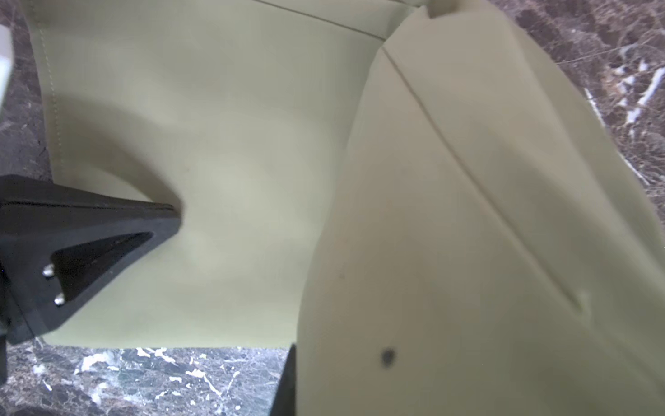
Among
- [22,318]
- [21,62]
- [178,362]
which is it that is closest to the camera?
[22,318]

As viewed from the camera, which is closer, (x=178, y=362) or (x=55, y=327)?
(x=55, y=327)

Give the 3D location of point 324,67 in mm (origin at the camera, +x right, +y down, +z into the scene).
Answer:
(-5, -76, 171)

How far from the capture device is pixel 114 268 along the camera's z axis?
0.549 ft

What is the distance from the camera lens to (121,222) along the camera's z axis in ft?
0.508

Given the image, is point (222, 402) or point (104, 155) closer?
point (104, 155)

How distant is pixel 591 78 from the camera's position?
0.201 meters

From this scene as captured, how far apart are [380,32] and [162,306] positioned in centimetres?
21.6

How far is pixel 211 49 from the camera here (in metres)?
0.168

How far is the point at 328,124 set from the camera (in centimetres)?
17.7

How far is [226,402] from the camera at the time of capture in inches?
9.41

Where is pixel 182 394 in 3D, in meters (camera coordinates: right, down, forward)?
(-0.114, 0.130, 0.233)

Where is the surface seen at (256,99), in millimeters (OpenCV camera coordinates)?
(-45, -60, 172)

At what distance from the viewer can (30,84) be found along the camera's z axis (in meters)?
0.167

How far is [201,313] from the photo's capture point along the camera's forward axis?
207 mm

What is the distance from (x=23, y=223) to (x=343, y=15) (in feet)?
0.597

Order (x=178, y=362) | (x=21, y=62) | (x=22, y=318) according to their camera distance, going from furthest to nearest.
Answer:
1. (x=178, y=362)
2. (x=21, y=62)
3. (x=22, y=318)

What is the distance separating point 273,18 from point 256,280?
0.151m

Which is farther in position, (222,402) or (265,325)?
(222,402)

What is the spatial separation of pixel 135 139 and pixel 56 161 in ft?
0.166

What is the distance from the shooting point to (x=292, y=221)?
18.9cm

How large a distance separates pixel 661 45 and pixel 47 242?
365 millimetres
